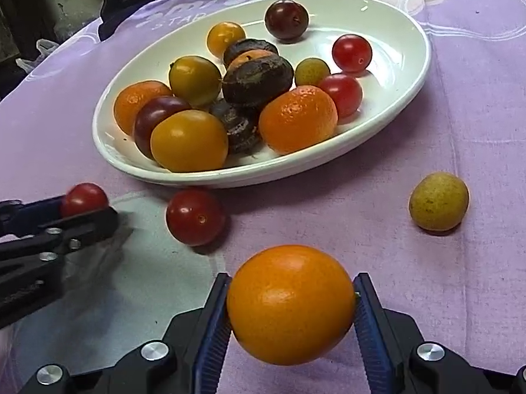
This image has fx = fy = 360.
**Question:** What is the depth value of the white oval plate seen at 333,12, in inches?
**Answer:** 12.1 in

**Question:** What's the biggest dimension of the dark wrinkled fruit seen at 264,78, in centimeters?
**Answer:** 4.2 cm

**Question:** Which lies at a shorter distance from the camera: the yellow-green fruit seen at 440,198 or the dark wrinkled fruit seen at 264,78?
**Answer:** the yellow-green fruit

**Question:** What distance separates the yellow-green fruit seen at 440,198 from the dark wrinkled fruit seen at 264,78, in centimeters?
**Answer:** 10.8 cm

